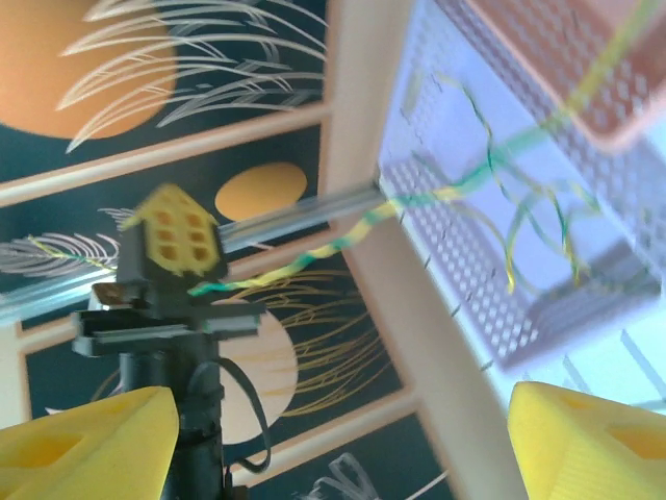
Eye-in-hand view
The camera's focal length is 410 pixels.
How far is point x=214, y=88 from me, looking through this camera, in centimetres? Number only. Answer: 53.9
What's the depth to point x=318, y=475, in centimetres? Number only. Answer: 67.2
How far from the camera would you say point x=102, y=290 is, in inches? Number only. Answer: 9.9
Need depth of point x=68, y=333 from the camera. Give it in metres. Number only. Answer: 0.740
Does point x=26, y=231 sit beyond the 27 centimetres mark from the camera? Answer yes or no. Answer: Yes.
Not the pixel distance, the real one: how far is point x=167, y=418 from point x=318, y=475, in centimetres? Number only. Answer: 66.8
